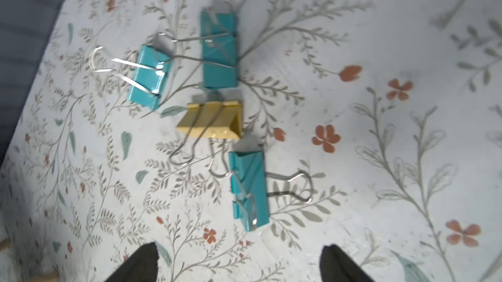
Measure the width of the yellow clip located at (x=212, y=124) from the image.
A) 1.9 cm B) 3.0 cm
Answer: B)
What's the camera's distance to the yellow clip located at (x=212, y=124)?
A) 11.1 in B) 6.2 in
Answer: B)
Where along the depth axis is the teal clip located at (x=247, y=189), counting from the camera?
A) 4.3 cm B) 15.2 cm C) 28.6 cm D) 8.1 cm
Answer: B)
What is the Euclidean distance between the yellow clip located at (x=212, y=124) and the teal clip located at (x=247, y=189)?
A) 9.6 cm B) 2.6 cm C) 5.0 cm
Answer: C)
